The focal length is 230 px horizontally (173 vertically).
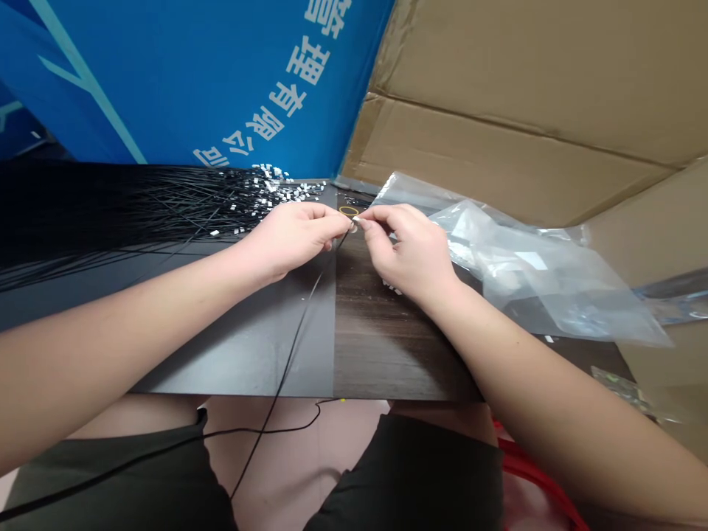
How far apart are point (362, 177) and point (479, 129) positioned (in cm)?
18.4

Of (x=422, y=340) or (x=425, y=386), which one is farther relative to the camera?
(x=422, y=340)

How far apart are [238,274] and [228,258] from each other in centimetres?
1.8

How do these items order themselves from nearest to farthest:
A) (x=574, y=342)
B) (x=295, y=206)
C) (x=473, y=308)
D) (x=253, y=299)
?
(x=295, y=206)
(x=473, y=308)
(x=253, y=299)
(x=574, y=342)

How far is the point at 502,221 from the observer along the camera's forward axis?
45.4cm

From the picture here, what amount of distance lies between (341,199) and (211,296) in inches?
13.52

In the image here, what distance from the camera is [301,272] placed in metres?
0.303

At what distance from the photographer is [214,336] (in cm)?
21.9

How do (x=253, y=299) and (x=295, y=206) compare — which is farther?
(x=253, y=299)

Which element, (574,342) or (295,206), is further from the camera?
(574,342)

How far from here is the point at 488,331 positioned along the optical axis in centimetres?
22.7

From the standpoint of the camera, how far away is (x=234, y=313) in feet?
0.793

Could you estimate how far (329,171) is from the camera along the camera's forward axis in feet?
1.491

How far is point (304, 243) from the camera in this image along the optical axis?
19.3cm

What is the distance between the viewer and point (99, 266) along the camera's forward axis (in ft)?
0.760

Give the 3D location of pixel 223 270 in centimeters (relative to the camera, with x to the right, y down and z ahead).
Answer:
(-10.0, 0.5, 16.6)

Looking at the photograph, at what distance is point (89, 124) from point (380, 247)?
1.284 ft

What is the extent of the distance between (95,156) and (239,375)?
414 millimetres

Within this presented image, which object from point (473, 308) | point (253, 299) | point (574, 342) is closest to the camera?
point (473, 308)

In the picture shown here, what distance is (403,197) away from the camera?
0.431 metres

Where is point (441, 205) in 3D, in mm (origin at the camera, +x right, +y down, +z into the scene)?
(155, -143, 448)

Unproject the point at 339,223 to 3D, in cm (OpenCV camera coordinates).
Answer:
(-1.5, -5.2, 21.9)

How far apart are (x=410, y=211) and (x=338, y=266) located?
133 mm
